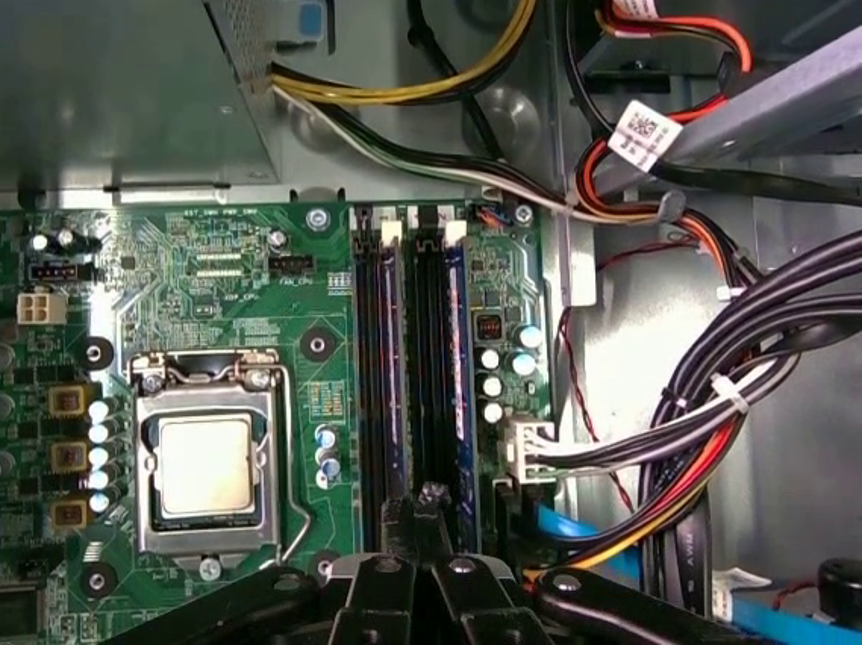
Q1. Give me the range from the camera to the motherboard. Give it in centimetres.
A1. about 20.6 centimetres

Q2. How wide do my fingers need to spread to hold the processor socket in centimetres?
A2. about 3.0 centimetres

Q3. farther from camera: the processor socket or the grey power supply box?
A3. the processor socket

